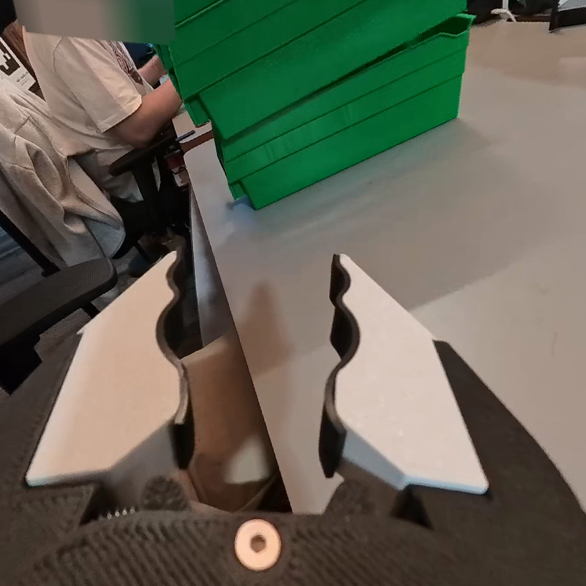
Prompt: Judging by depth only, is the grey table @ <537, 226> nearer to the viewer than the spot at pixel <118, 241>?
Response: yes

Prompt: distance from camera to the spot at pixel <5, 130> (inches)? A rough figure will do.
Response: 31 in

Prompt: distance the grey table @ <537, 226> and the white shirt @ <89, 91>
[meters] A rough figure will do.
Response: 0.97 m

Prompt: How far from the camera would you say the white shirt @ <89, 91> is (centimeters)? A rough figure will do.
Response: 85 cm

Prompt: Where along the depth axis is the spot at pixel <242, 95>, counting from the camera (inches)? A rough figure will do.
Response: 14 in

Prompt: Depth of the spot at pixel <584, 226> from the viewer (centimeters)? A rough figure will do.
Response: 29 cm

